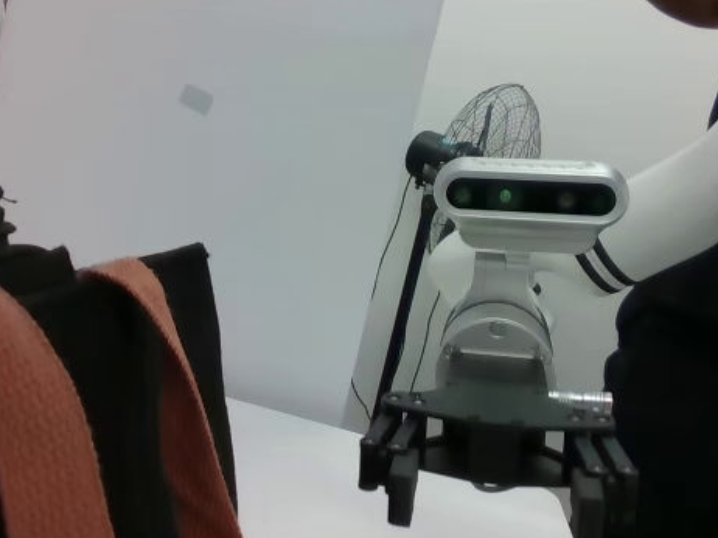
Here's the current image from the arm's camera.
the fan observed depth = 292.6 cm
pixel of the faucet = not in this picture
